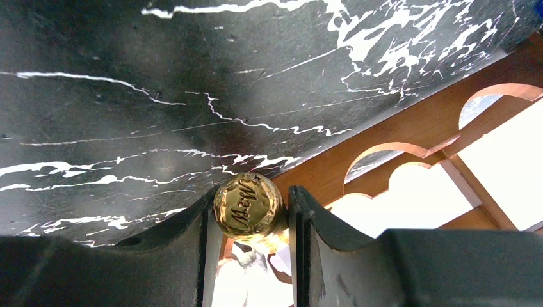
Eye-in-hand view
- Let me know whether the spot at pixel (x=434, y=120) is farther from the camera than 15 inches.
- no
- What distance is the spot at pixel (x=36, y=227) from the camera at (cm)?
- I'd say 12.4 centimetres.
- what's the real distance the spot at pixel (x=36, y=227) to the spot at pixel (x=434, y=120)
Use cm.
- About 24.7 centimetres.
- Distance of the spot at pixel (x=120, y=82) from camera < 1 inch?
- no
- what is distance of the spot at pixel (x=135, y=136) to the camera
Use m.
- 0.100 metres.
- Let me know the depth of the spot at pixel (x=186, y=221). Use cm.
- I'd estimate 8.9 centimetres.
